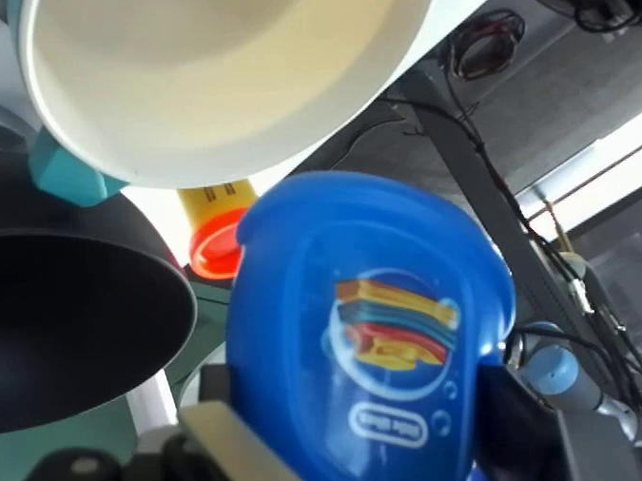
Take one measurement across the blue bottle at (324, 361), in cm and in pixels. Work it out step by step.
Actual span ≈ 5.3 cm
Endpoints: (227, 355), (476, 371)
Apparent span = √((476 − 227)² + (371 − 355)²) = 250 px
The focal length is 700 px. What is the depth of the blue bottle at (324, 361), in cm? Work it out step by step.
Depth = focal length × actual span / apparent span = 700 × 5.3 / 250 = 14.8 cm
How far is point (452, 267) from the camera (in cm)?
15.6
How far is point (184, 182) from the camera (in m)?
0.243
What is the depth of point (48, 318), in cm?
35.1
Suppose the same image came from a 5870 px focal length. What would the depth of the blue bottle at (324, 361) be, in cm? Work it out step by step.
Depth = focal length × actual span / apparent span = 5870 × 5.3 / 250 = 124.4 cm
